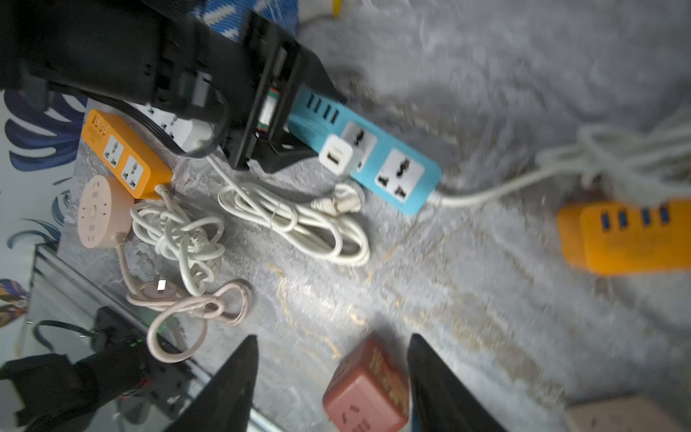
The separation between the fingertips and the power strip @ (309, 123) measures 20.0 centimeters.
For the fingers to line up with the orange strip @ (125, 158), the hand should shift 29.0 centimeters left.
The left/right displacement of the round pink socket relative to the tool tip is 32.9 centimeters left.
Ignoring sideways offset, the plug is ahead of the fingertips along the tool axis by 14.2 centimeters.
In my own camera frame, to point at the plug I have to go up.
